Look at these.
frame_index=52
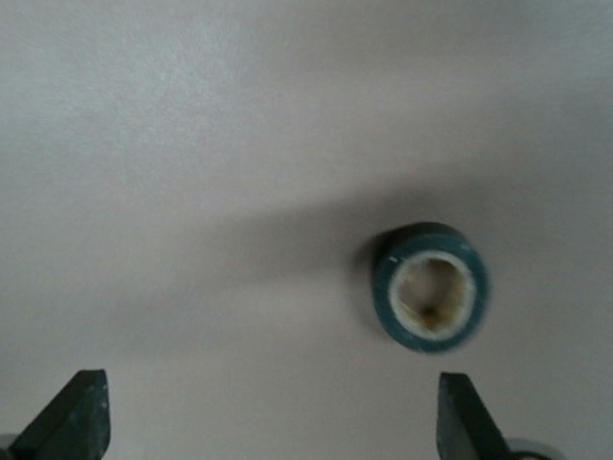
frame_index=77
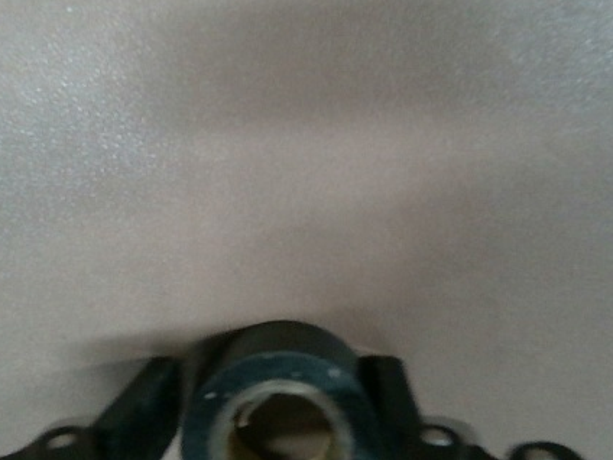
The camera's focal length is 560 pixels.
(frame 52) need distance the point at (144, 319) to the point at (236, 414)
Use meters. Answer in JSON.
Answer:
{"value_m": 0.064}
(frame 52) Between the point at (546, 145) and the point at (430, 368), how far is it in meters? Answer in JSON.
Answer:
{"value_m": 0.114}
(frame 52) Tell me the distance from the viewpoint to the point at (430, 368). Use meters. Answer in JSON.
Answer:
{"value_m": 0.267}
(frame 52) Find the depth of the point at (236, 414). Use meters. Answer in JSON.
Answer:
{"value_m": 0.275}
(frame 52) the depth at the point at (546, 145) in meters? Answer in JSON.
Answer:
{"value_m": 0.237}
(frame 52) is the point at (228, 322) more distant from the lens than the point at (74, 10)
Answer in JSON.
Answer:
{"value": true}
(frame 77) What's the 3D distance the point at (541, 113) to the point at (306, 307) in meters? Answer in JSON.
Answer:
{"value_m": 0.077}
